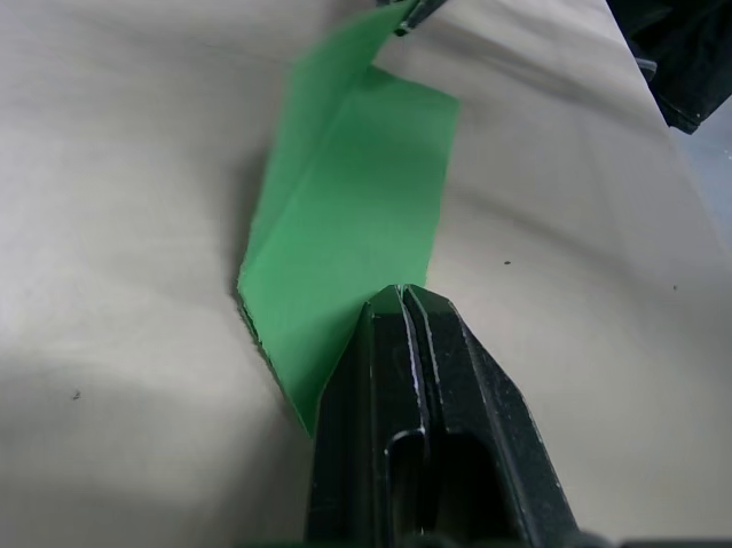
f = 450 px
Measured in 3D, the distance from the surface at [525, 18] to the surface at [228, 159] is 20.9 centimetres.
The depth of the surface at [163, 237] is 9.8 centimetres.
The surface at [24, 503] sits 6.7 centimetres from the camera.
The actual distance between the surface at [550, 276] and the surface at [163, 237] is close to 9.9 centimetres.
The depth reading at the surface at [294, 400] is 8.7 centimetres.
